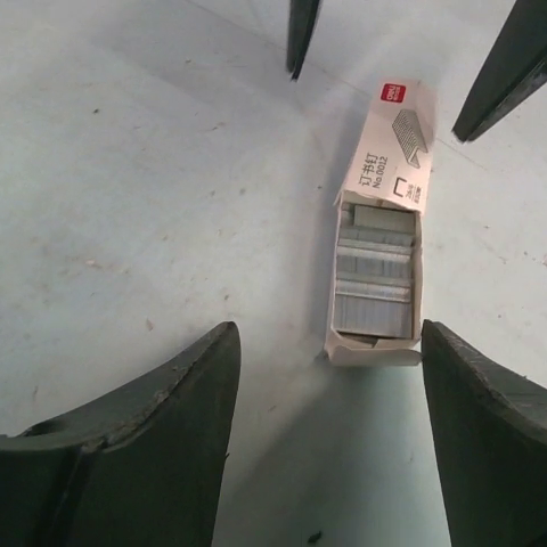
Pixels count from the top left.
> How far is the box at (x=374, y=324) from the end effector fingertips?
approx. 1.7 cm
